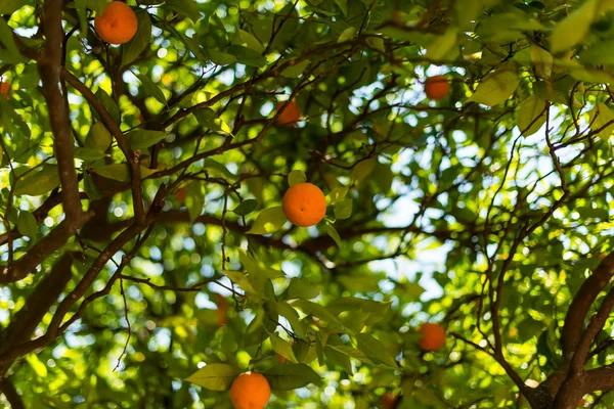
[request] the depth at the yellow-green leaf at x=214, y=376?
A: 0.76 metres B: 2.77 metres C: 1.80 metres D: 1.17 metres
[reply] C
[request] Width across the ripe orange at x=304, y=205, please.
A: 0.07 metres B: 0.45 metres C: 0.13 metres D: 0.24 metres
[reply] A
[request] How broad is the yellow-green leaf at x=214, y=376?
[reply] 0.04 metres
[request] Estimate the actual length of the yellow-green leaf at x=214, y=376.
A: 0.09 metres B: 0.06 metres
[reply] A
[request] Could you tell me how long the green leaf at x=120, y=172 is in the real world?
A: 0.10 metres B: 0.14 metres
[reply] A
